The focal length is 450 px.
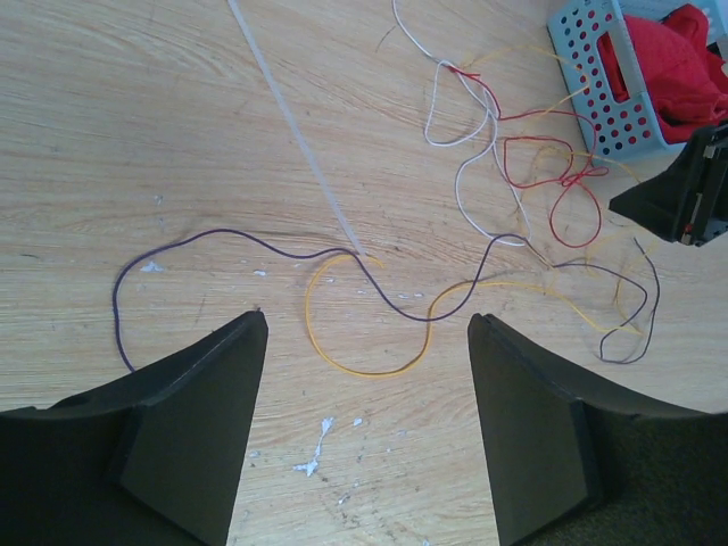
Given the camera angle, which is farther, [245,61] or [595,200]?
[595,200]

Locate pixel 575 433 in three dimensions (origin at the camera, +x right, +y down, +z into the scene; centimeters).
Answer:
(3.4, 2.6, 7.1)

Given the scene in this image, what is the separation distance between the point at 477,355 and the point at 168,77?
0.274 metres

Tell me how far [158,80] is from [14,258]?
0.460 feet

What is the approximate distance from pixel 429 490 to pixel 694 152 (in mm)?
349

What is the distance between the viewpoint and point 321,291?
12.63 inches

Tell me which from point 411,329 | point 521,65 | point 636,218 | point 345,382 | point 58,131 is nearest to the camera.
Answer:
point 58,131

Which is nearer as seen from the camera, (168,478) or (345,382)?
(168,478)

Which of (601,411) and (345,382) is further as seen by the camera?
(345,382)

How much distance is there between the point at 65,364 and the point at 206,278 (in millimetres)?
88

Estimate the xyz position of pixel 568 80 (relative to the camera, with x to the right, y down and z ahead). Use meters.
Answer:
(0.243, -0.231, 0.527)

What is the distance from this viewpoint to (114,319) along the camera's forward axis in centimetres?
25.1

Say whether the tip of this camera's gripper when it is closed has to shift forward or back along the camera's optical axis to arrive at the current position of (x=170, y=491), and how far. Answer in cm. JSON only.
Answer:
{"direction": "back", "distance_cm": 7.1}

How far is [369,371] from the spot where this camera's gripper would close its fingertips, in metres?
0.187

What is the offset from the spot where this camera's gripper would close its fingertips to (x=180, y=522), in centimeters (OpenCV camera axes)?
(-2.9, 2.9, -6.6)

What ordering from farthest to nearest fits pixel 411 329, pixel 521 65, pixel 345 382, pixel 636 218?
pixel 521 65, pixel 636 218, pixel 411 329, pixel 345 382

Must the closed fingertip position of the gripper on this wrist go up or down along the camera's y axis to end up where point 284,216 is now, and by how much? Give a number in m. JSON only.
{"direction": "up", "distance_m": 0.059}

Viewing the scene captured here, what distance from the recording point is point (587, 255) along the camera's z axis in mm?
492

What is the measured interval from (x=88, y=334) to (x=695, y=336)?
2.228 feet

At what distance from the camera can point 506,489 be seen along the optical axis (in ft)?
0.348

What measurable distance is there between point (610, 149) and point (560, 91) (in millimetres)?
91

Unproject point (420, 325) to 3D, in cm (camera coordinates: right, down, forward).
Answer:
(4.5, 4.2, 36.0)

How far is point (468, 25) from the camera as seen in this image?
0.460 m

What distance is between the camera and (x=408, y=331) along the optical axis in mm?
353

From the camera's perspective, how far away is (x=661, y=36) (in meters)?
0.542

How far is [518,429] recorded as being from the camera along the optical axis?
9.8 centimetres

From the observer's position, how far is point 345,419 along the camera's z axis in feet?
1.024
